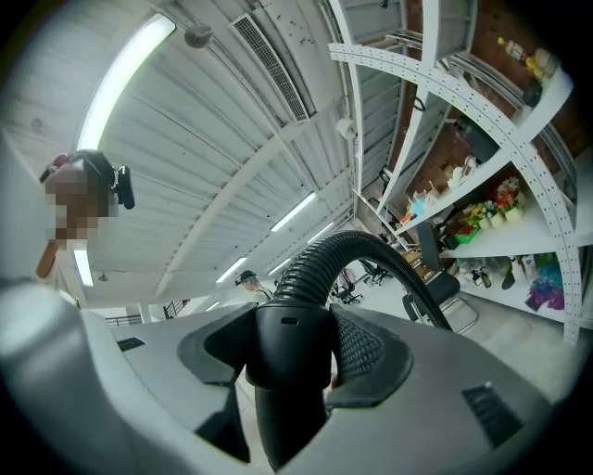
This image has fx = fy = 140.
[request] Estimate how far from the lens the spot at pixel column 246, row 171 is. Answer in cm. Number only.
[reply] 181.1
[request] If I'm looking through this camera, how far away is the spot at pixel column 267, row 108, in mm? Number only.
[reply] 1339
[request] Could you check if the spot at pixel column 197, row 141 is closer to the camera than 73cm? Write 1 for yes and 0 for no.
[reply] 0
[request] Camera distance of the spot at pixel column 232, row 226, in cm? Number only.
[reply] 281.5
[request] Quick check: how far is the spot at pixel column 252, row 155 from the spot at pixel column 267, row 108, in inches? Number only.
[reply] 26.2
